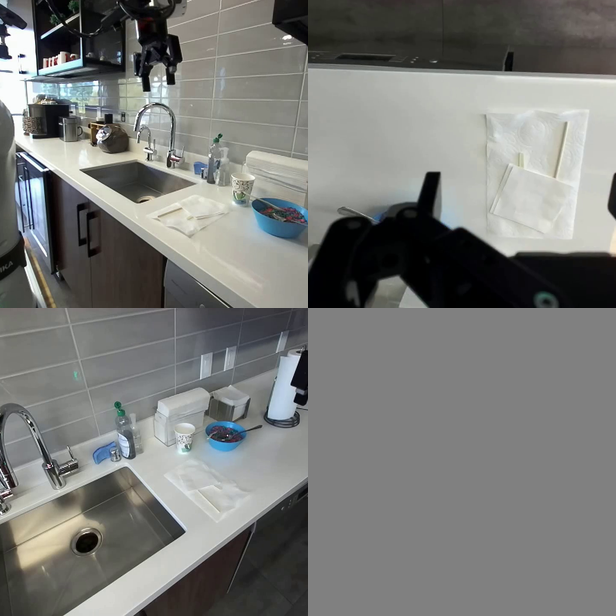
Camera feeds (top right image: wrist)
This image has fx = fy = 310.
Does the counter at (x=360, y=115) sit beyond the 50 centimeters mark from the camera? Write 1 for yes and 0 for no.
1
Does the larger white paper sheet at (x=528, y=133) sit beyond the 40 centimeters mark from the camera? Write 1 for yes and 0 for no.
1
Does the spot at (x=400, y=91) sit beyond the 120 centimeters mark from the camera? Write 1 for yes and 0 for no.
0
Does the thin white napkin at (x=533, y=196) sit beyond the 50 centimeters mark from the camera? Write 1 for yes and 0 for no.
1
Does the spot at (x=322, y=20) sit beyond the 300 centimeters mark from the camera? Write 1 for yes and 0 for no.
0
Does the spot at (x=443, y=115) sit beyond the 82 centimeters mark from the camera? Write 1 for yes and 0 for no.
0
